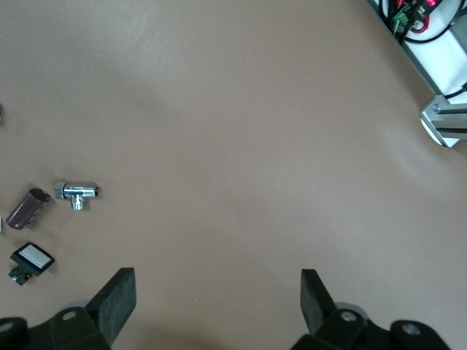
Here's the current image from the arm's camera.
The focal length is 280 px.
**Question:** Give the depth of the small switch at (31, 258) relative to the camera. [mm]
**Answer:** 431 millimetres

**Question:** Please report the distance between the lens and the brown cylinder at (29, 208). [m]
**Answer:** 0.418 metres

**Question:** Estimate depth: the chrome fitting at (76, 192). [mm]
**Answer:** 422 millimetres

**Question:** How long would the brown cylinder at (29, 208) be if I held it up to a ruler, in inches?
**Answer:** 2.7 inches

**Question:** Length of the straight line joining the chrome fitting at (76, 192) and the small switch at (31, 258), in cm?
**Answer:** 12.7 centimetres

